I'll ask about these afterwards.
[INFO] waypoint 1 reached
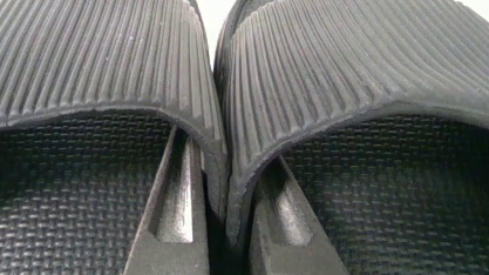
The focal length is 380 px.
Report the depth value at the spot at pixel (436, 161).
around 118 millimeters

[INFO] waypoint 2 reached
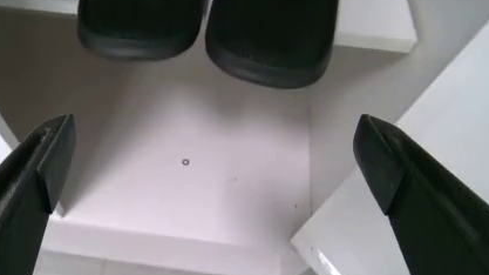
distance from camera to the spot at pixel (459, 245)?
around 85 millimeters

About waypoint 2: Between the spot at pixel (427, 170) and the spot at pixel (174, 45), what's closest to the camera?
the spot at pixel (427, 170)

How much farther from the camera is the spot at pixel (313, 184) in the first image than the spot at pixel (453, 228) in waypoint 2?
23 millimeters

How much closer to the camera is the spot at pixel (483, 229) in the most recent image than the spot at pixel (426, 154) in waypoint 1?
32 millimeters

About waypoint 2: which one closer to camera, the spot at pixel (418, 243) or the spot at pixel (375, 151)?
the spot at pixel (418, 243)

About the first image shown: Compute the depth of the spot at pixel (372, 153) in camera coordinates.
around 118 millimeters

